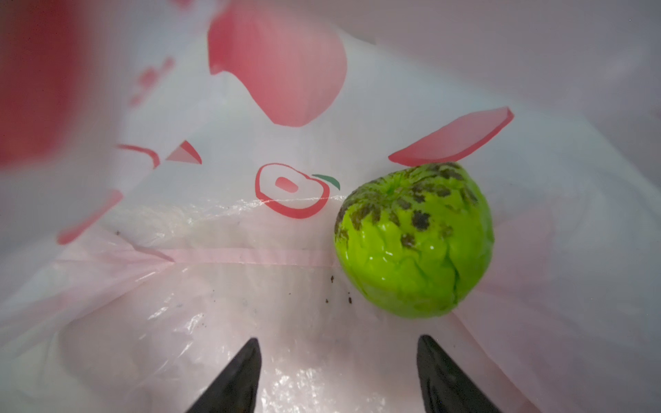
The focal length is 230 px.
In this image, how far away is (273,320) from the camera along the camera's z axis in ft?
0.501

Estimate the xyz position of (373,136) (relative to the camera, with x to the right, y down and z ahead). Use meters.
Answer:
(0.034, -0.057, 0.188)

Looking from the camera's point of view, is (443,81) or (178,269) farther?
(443,81)

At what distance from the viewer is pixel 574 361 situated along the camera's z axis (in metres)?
0.134

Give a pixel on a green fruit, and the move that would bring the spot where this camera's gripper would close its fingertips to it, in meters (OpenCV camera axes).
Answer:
(414, 243), offset (0.035, -0.038, 0.005)

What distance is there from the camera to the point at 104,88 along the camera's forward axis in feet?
0.740

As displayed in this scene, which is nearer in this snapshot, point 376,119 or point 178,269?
point 178,269

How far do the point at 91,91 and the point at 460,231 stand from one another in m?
0.336

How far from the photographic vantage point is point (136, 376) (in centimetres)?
14.9

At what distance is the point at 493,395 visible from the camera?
0.434 feet

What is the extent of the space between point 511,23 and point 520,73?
5.7 cm

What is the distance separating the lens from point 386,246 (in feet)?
0.340

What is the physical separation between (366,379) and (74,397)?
18.7cm

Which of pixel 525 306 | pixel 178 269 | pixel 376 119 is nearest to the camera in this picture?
pixel 525 306

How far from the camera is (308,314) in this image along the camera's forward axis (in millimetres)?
152

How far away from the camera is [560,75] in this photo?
0.194m

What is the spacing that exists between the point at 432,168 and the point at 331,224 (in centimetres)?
7.6

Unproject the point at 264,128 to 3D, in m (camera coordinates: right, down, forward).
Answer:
(-0.058, -0.066, 0.198)
